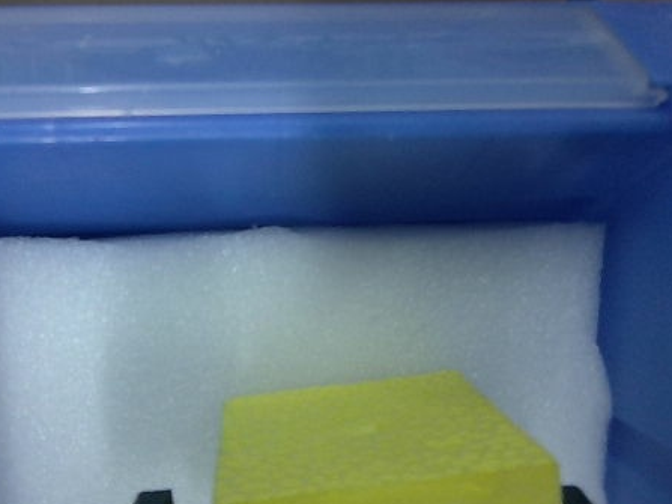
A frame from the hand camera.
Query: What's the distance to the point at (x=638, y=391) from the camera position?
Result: ~16.7 centimetres.
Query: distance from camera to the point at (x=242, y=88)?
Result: ~13.4 centimetres.
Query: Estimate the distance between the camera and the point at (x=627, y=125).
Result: ~14.0 centimetres.
